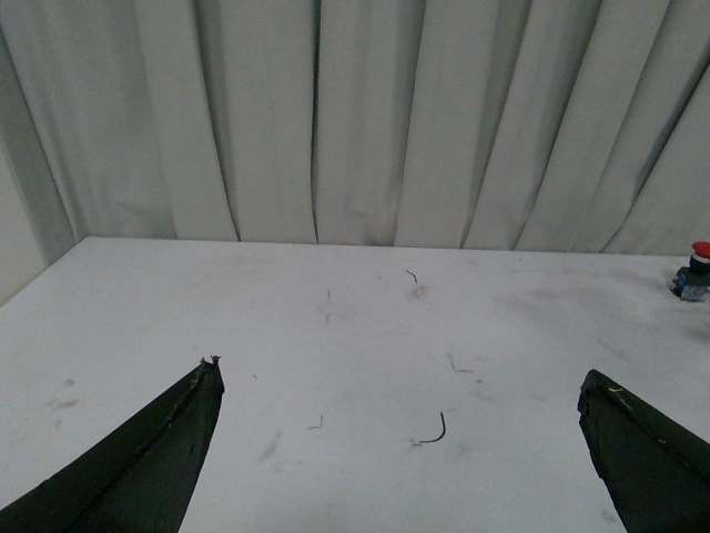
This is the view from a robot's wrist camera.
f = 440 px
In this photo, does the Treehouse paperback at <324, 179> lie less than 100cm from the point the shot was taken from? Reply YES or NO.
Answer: I can't see the Treehouse paperback here.
Using depth, how far is the spot at pixel <419, 273> from the spot at pixel <323, 227>?
Answer: Best guess: 16.1cm.
Can the camera see the table right now? Reply YES or NO.
Answer: YES.
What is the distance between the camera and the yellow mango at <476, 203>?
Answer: I don't see the yellow mango anywhere in the frame.
